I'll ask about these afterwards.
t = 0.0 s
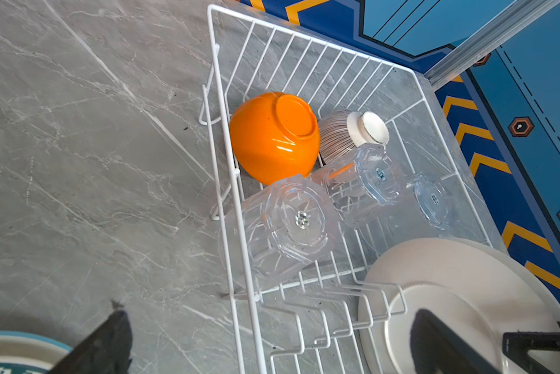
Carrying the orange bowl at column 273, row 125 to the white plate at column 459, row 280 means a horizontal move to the right in the frame.
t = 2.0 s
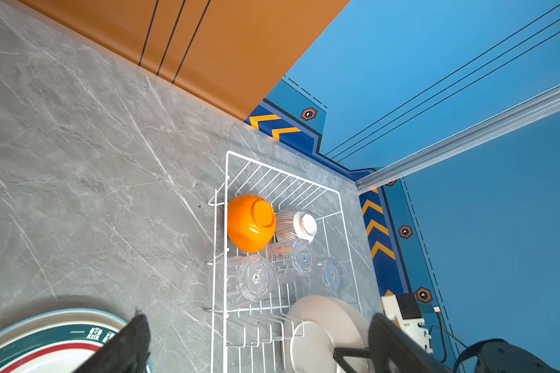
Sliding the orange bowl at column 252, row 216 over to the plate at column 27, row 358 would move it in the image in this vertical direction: down.
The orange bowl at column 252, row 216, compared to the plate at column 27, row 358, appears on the right side in the image.
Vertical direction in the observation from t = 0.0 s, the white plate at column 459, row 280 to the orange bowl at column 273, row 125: up.
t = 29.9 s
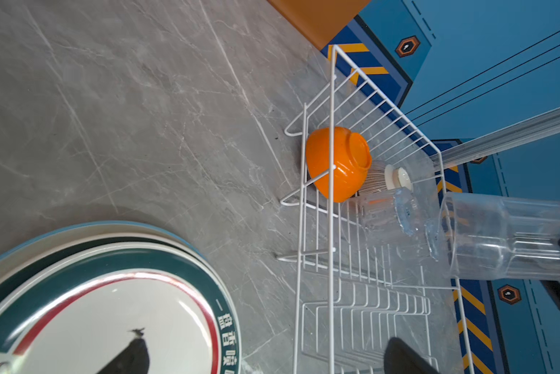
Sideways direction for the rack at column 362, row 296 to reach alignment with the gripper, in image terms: left.
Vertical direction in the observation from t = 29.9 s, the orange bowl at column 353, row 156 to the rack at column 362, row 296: down.
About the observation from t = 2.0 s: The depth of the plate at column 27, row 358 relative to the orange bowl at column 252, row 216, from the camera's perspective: closer.
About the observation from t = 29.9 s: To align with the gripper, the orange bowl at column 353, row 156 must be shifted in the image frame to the left.
